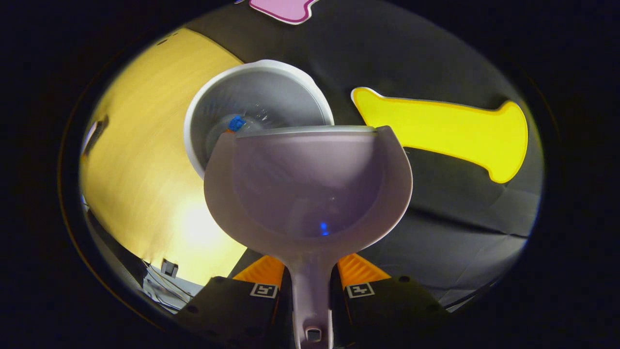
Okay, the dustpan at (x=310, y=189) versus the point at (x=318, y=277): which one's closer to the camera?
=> the point at (x=318, y=277)
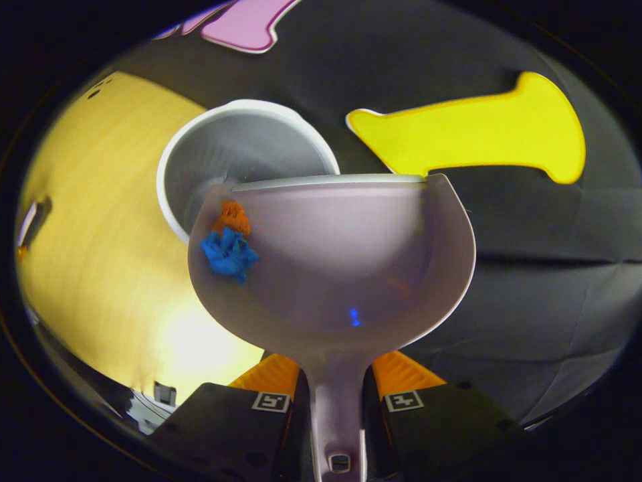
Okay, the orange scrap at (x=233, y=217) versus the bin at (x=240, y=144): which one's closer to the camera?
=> the orange scrap
